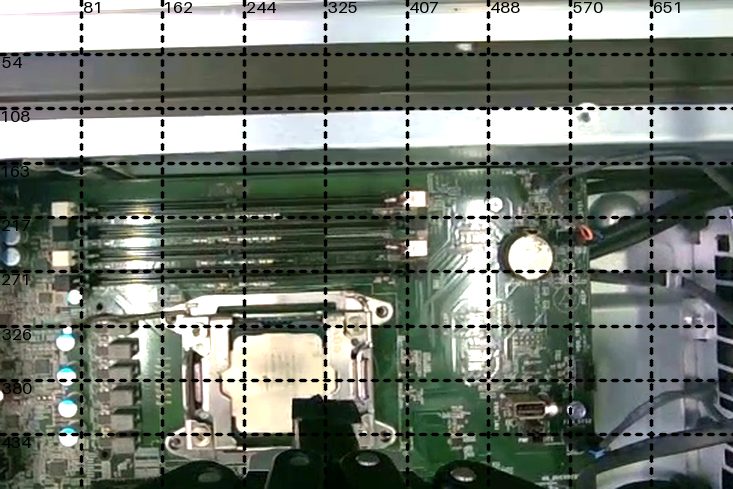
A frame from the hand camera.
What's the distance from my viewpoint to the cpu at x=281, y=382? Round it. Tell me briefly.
0.24 metres or so.
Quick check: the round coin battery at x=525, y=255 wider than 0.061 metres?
No
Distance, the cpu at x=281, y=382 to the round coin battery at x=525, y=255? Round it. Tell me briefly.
They're about 0.12 metres apart.
